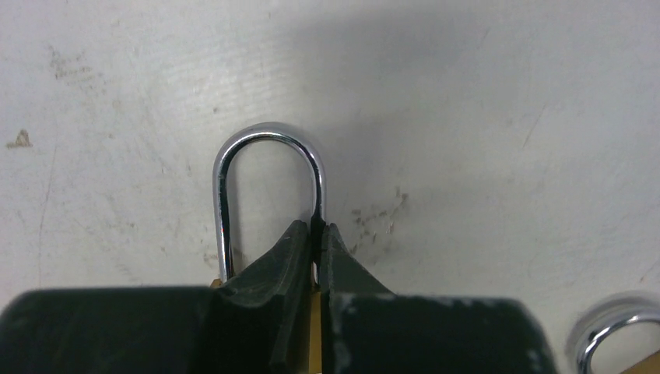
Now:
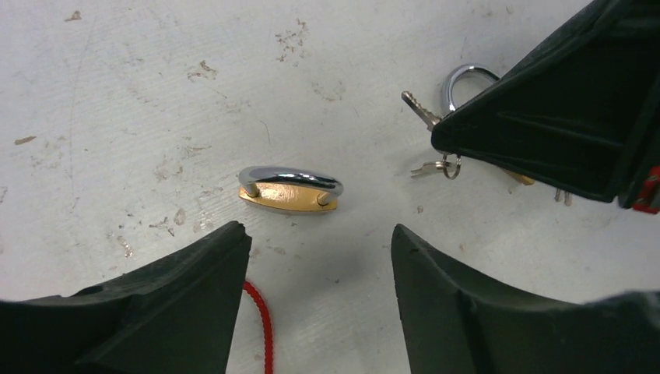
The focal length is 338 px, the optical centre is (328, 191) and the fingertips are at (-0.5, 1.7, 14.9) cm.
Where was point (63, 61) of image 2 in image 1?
[15, 213]
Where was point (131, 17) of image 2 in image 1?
[115, 152]
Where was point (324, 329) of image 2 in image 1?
out of view
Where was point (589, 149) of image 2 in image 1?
out of view
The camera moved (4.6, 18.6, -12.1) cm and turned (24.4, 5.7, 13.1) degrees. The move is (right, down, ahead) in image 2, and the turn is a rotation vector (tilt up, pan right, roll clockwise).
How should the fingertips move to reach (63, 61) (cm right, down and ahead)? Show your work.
Same point in image 1: (15, 213)
Lens distortion: small
Corrected for the turn = (15, 213) rotated by (-24.4, -5.7, -13.1) degrees = (-92, 490)
Shift in y = 490 - 61 = 429 px
Pixels from centre = 490 - 191 = 299 px
Depth = (focal length · move down - pixels from centre · move ahead) / shift = (338 · 18.6 - 299 · (-12.1)) / 429 = (6286.8 - (-3617.9)) / 429 = 9904.7 / 429 = 23.1 cm
Right of the camera ≈ -18.4 cm
Down from the camera ≈ -9.0 cm
From the fingertips = (right, down, depth) - fingertips = (-18.4, -9.0, 23.1) - (-0.5, 1.7, 14.9) = (-17.9, -10.7, 8.2) cm
Between the fingers? no
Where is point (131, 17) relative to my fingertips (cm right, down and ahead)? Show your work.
Same point in image 1: (115, 152)
Lens distortion: small
Corrected for the turn = (115, 152) rotated by (-24.4, -5.7, -13.1) degrees = (59, 365)
Shift in y = 365 - 17 = 348 px
Pixels from centre = 365 - 191 = 174 px
Depth = (focal length · move down - pixels from centre · move ahead) / shift = (338 · 18.6 - 174 · (-12.1)) / 348 = (6286.8 - (-2105.4)) / 348 = 8392.2 / 348 = 24.1 cm
Right of the camera ≈ -14.2 cm
Down from the camera ≈ -12.5 cm
From the fingertips = (right, down, depth) - fingertips = (-14.2, -12.5, 24.1) - (-0.5, 1.7, 14.9) = (-13.7, -14.2, 9.2) cm
Between the fingers? no
